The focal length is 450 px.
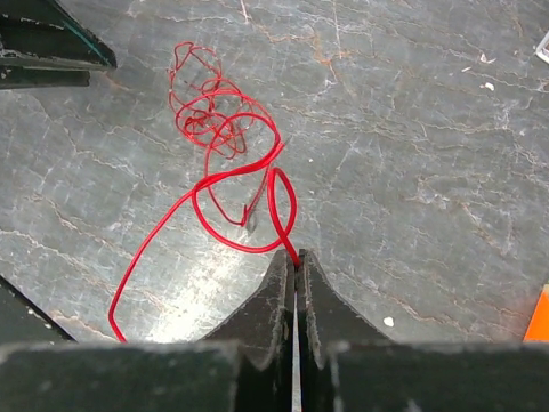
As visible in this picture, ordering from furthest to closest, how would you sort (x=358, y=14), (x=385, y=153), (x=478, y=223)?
(x=358, y=14) → (x=385, y=153) → (x=478, y=223)

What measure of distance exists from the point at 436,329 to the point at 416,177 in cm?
11.4

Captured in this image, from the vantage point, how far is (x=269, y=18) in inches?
15.27

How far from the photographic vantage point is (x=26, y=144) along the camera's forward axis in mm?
392

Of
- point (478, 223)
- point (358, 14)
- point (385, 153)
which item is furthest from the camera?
point (358, 14)

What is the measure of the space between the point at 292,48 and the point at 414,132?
0.126 m

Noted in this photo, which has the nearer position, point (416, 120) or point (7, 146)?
point (416, 120)

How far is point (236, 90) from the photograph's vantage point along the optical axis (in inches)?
14.80

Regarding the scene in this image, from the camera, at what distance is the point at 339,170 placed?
0.348 m

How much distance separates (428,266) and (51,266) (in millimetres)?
293

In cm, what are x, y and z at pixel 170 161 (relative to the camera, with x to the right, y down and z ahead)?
(-8.4, -3.6, 37.0)

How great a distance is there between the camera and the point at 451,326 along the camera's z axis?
31.0cm

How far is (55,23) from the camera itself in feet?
0.983

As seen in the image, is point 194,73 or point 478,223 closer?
point 478,223

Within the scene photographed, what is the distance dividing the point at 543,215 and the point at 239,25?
29.2 cm

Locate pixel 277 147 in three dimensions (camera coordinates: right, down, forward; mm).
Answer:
(3, -46, 357)

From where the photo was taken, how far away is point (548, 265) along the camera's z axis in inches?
12.19

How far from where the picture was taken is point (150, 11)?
1.333ft

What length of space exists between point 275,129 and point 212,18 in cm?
12.2

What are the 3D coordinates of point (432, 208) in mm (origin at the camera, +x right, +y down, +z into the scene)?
(119, 2, 331)

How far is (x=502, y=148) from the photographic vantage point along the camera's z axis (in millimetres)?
334

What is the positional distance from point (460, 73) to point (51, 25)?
0.986 feet

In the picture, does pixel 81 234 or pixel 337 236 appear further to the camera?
pixel 81 234
